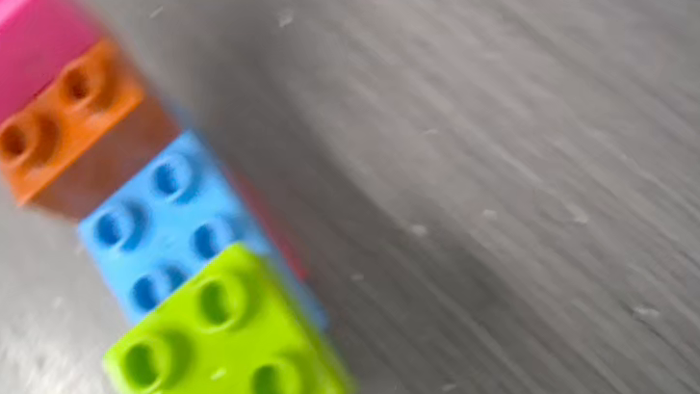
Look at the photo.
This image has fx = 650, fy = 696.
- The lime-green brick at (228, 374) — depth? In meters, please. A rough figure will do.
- ~0.11 m
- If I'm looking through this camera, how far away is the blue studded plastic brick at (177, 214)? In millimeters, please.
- ~135 mm
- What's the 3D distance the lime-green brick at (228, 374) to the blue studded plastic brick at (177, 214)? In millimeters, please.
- ~41 mm
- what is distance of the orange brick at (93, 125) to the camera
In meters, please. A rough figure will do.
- ~0.12 m
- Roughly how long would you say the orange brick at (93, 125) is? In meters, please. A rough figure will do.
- ~0.03 m
